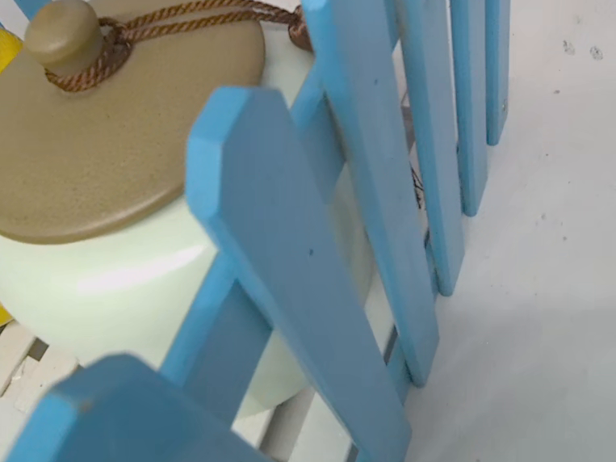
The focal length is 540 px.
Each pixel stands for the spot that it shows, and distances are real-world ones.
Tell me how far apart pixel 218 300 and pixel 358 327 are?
2.10 inches

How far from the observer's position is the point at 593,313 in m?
0.223

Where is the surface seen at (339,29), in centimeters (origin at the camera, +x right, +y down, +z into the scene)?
(0.5, -3.2, 9.1)

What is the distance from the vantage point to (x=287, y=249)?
8.8 cm

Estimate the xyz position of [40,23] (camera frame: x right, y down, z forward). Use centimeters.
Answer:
(-7.5, -5.5, 14.1)

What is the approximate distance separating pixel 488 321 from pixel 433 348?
2.8 cm

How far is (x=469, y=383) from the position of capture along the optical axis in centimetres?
21.6

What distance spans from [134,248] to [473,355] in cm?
14.4

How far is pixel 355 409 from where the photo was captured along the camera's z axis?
13.9cm

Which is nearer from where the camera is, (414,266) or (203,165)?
(203,165)

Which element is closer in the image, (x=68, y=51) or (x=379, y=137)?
(x=379, y=137)

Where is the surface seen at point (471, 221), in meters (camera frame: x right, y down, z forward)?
(0.071, -0.005, 0.250)

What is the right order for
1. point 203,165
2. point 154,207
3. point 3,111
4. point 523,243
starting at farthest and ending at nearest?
point 523,243
point 3,111
point 154,207
point 203,165

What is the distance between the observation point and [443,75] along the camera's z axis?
154mm

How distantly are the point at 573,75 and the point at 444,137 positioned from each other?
5.99 inches

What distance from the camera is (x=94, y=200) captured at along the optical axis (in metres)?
0.129

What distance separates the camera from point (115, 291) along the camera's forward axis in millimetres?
130

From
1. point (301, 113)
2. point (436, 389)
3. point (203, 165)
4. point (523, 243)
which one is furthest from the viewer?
point (523, 243)

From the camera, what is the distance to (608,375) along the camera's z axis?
0.695 feet

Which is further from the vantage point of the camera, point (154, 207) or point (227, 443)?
point (154, 207)

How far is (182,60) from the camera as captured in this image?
0.146 metres

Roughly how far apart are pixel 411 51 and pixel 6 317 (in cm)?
21.3

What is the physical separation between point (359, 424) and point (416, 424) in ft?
0.249
